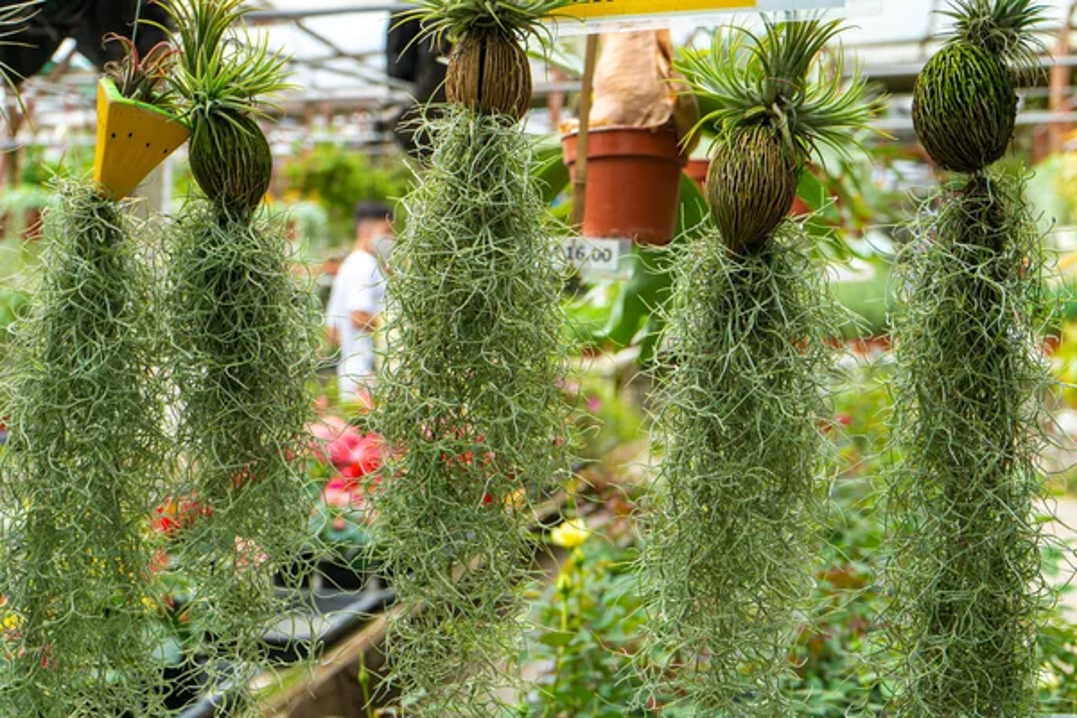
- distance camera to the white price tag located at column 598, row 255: 161.9cm
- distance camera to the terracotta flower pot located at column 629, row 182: 163.9cm
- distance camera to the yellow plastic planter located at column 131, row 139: 129.9cm
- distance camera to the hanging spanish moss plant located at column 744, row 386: 124.6cm
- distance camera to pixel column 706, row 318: 126.5cm
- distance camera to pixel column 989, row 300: 124.3cm
